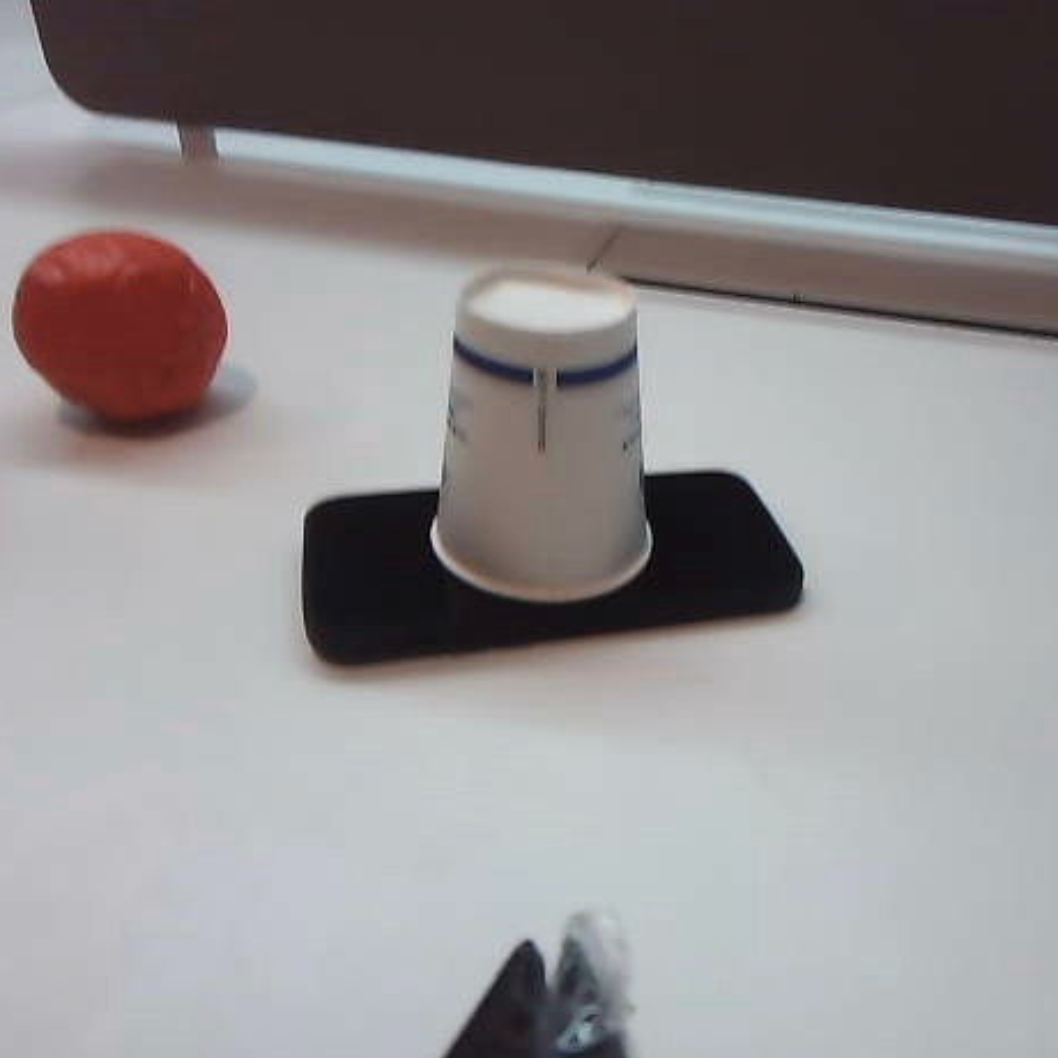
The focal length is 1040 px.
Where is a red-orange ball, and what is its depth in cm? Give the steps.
Pixel: (116, 316)
Opposite edges: (78, 404), (160, 239)
Span in pixels = sqrt((160 - 78)^2 + (404 - 239)^2) = 184 px
True span: about 7.1 cm
Distance = focal length * true span / span in pixels = 1040 * 7.1 / 184 = 40.1 cm
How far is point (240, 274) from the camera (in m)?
0.568
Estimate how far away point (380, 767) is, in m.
0.286
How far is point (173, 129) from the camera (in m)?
0.790
